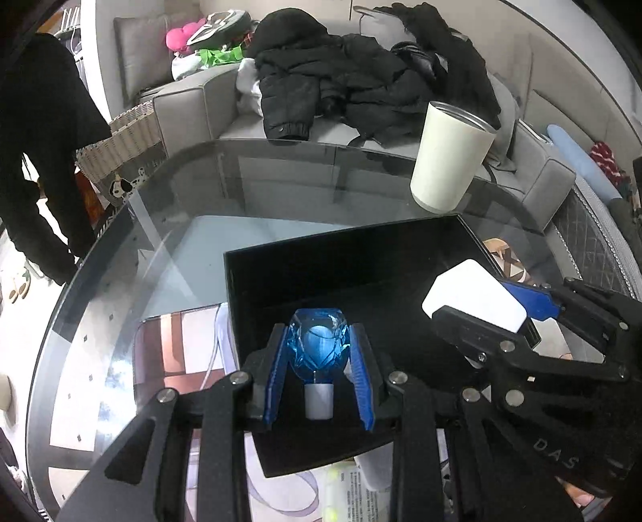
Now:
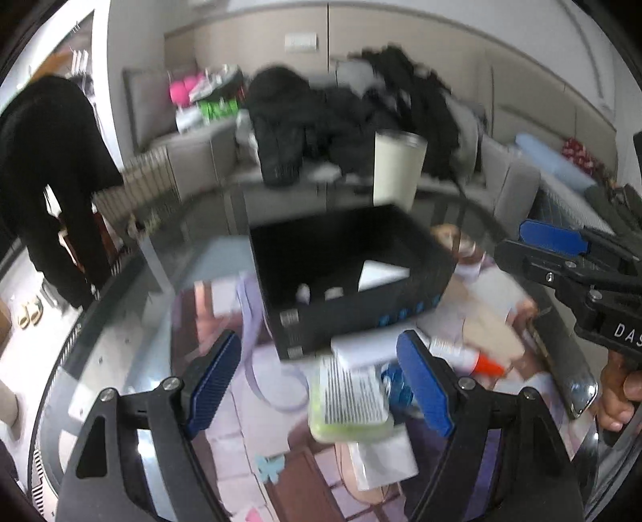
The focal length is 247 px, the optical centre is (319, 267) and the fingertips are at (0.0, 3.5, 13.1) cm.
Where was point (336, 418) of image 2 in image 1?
out of view
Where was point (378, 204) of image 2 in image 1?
[429, 206]
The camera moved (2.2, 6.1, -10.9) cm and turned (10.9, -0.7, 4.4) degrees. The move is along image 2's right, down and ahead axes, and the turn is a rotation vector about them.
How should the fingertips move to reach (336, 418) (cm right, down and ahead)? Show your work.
Match in image 1: out of view, so can't triangulate
Depth by eye ≈ 13.5 cm
Right of the camera ≈ 1.1 cm
Down from the camera ≈ 9.5 cm
Offset = (right, down, depth) − fingertips = (1.1, 9.5, 13.5) − (0.0, 3.5, 13.1) = (1.1, 6.0, 0.4) cm
Would the fingertips close on that exact spot? no
